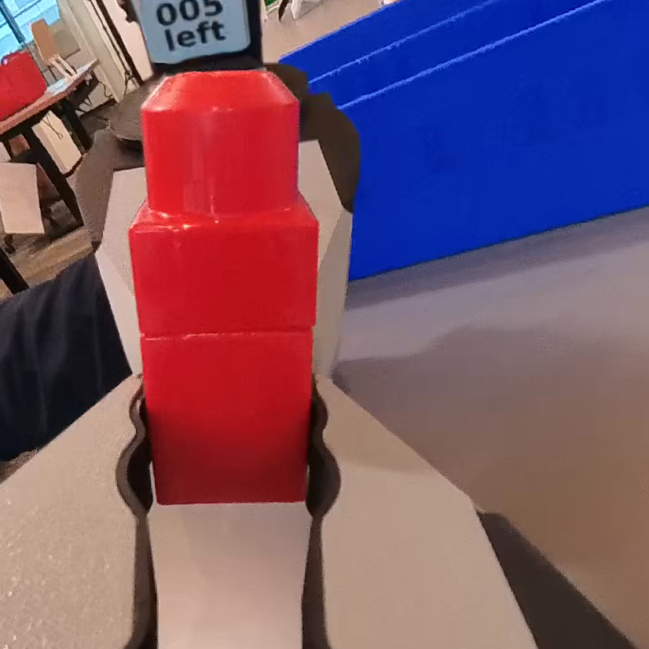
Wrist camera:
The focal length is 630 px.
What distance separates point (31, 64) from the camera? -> ~414.5 centimetres.
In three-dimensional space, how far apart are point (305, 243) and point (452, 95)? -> ~25.4 centimetres.
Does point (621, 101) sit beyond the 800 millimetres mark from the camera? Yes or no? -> No.
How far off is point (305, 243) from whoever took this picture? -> ~10.6 centimetres.
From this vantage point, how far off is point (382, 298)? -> ~38.9 centimetres.
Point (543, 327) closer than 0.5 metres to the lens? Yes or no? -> Yes.
